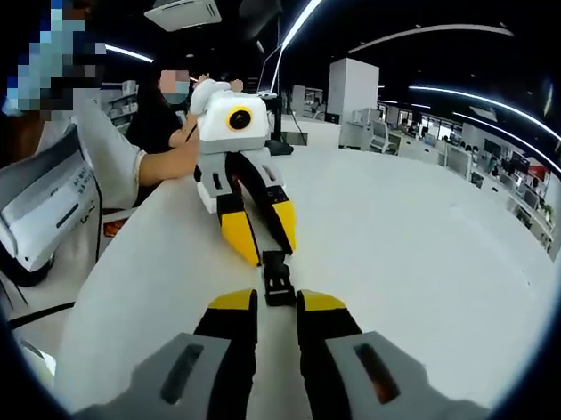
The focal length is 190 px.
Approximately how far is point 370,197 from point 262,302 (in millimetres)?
247

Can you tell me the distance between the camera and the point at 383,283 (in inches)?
5.48

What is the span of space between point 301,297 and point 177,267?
11.5 centimetres

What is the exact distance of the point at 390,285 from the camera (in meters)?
0.136

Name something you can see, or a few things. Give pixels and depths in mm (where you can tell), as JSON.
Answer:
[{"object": "buckle", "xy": [278, 278], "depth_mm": 138}, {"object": "white box", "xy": [40, 211]}]

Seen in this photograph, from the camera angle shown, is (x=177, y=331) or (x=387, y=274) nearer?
(x=177, y=331)

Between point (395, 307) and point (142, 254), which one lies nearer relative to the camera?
point (395, 307)

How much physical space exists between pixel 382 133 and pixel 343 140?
4.646ft

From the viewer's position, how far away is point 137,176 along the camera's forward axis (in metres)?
0.301

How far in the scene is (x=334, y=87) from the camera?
12.001 feet

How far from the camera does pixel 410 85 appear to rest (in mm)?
3095

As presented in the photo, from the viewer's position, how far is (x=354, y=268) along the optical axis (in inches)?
6.17

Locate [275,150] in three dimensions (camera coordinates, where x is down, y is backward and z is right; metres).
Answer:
(-0.154, -0.469, -0.013)

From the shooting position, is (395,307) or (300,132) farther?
(300,132)

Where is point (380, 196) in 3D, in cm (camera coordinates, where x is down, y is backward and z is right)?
(-2.4, -29.6, 17.7)

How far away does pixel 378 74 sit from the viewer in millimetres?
3066

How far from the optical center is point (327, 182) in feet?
1.089

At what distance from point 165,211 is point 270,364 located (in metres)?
0.229
